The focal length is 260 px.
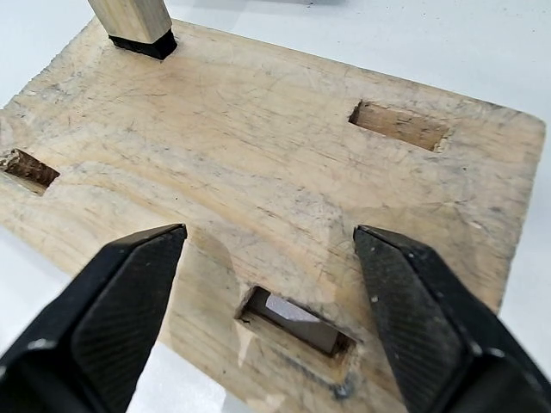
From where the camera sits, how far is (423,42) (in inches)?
6.76

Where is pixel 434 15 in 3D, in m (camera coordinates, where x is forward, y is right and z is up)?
(0.179, 0.109, 0.142)

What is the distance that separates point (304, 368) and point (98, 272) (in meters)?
0.066

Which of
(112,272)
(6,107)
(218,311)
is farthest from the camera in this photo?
(6,107)

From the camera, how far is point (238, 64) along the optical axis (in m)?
0.135

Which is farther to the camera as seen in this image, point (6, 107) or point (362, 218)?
point (6, 107)

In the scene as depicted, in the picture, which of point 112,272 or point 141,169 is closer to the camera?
point 112,272

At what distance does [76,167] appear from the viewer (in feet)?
0.402

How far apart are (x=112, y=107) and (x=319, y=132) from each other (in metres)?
0.104

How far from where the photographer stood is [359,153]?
0.355 ft

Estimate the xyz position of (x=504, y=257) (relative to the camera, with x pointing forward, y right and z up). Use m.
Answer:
(0.088, 0.077, -0.013)

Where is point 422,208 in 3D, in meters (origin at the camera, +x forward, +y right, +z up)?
(0.096, 0.054, 0.004)

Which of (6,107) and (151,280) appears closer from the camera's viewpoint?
(151,280)

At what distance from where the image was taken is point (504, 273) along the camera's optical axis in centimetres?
8.7

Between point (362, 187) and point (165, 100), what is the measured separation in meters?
0.105

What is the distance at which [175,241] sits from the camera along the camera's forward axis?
0.291 ft

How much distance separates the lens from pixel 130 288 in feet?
0.221

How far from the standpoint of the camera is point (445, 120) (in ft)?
0.359

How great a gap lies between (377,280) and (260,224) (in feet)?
0.155

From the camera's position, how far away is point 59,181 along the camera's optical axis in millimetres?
121

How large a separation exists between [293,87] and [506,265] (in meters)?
0.112

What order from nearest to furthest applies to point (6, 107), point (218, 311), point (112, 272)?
point (112, 272)
point (218, 311)
point (6, 107)

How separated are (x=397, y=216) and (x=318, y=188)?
1.23 inches
